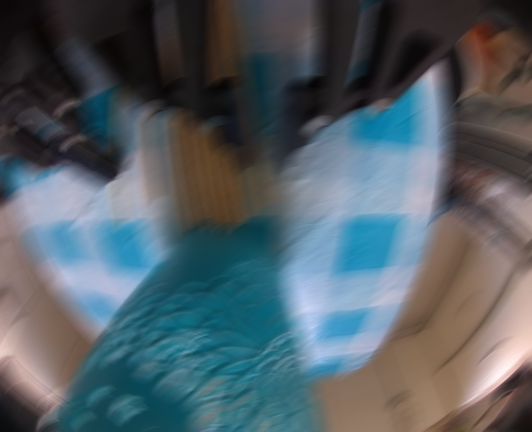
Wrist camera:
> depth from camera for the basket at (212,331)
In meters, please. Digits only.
0.062
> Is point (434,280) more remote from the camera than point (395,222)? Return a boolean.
True
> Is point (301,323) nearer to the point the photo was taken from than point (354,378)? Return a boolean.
True
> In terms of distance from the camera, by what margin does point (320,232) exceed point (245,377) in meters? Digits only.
0.099
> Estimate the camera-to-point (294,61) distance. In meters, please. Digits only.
0.099
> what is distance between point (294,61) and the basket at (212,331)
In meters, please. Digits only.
0.146
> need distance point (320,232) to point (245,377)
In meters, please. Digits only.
0.117
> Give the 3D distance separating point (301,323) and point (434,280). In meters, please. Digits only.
1.061
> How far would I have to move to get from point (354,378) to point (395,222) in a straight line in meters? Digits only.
1.064
